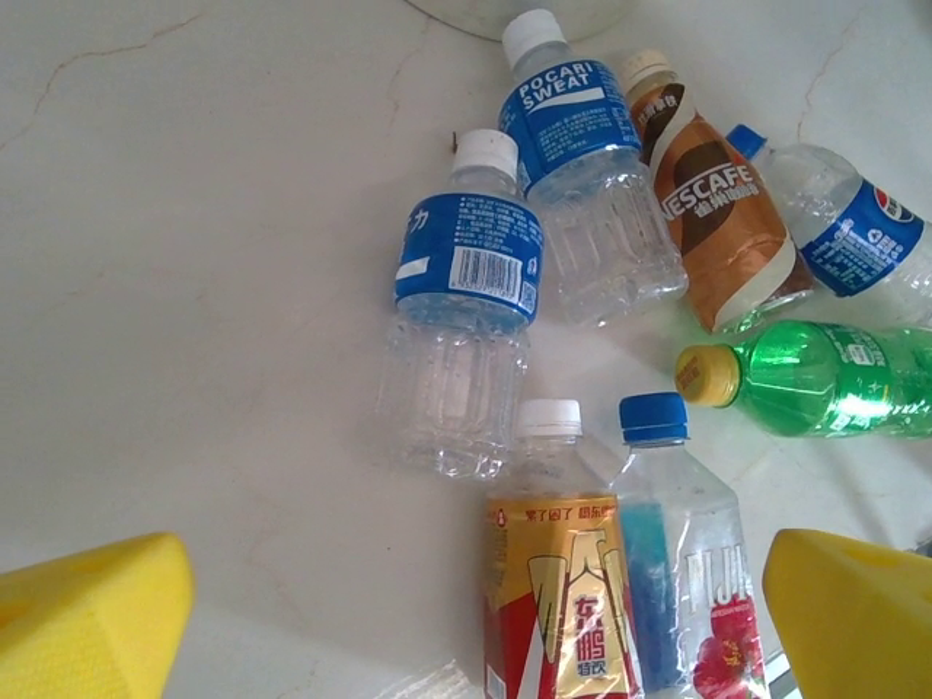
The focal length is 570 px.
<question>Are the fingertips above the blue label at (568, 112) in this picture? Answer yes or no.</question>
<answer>No.</answer>
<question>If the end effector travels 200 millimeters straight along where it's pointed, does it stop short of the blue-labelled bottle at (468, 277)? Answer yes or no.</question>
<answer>No.</answer>
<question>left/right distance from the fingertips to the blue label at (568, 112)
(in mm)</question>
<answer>Just about 44 millimeters to the right.</answer>
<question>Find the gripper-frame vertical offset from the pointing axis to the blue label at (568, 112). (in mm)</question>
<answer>The up/down move of the end effector in its own frame that lines it up with the blue label at (568, 112) is 56 millimeters up.</answer>
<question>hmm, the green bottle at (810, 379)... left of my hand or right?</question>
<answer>My answer: right.</answer>
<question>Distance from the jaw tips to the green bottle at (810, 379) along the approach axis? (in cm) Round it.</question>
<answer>About 17 centimeters.</answer>
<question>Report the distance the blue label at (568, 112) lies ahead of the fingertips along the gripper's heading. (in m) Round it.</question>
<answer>About 0.22 meters, forward only.</answer>
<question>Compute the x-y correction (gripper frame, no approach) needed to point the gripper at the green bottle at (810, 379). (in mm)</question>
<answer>You'd move 162 millimeters to the right and 60 millimeters down.</answer>
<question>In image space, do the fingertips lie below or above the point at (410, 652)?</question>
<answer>In the 2D image, the fingertips are above the point at (410, 652).</answer>
